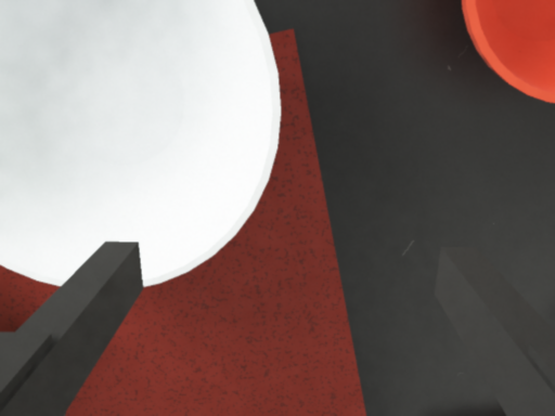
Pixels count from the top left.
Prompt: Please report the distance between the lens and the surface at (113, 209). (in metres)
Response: 0.206 metres

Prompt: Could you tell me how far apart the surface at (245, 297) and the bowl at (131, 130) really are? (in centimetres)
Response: 10.0 centimetres

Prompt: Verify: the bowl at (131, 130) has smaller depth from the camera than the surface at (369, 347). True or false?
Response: True

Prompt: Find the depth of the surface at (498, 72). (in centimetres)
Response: 15.8 centimetres

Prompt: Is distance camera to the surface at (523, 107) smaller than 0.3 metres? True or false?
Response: True

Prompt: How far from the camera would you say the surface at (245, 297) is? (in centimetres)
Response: 23.4 centimetres

